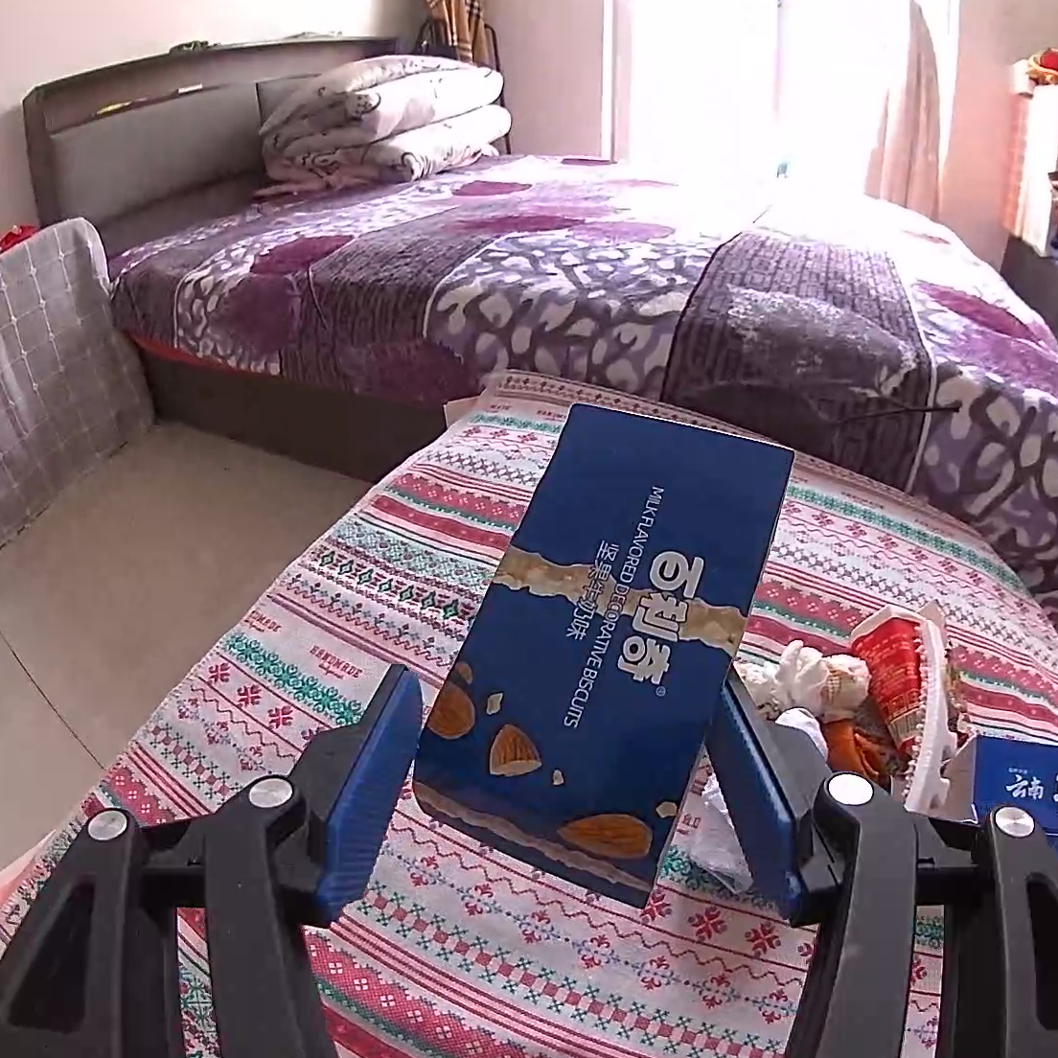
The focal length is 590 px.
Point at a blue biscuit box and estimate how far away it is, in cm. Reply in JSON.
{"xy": [621, 626], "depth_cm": 11.3}
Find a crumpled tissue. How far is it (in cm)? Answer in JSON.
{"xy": [803, 674], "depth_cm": 28.3}
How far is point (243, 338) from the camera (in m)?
0.772
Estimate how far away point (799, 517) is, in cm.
42.5
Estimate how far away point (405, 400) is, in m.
0.698
